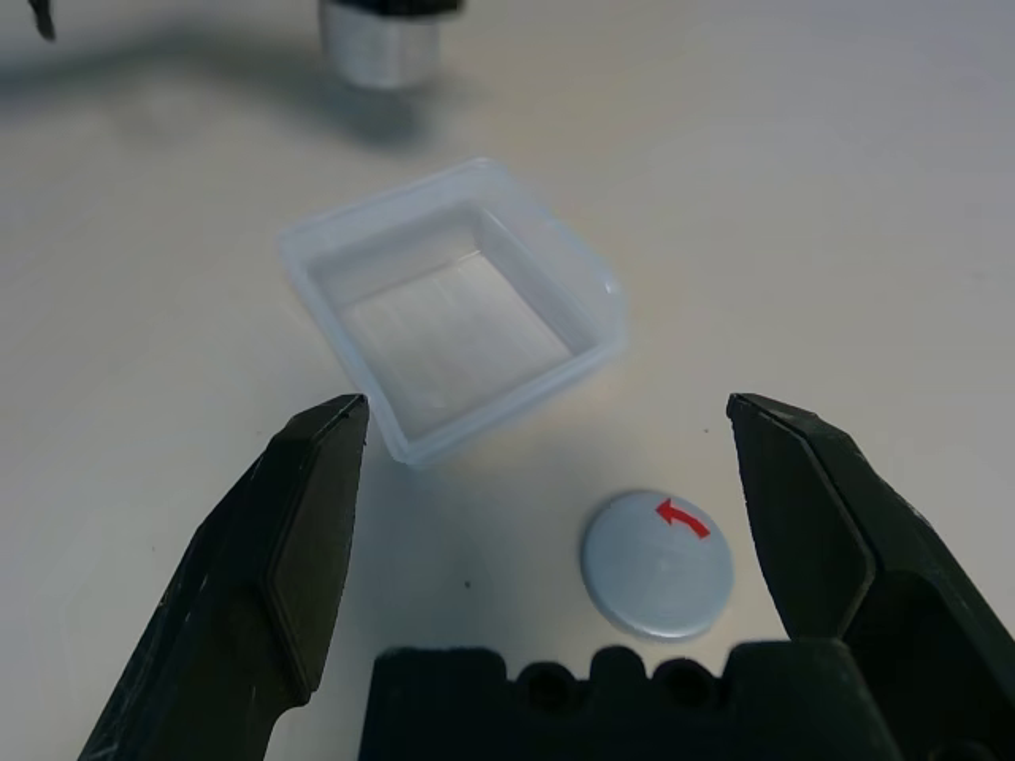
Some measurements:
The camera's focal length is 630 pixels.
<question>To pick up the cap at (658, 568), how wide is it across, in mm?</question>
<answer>About 54 millimeters across.</answer>
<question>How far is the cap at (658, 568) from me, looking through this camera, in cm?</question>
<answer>Depth: 21.8 centimeters.</answer>
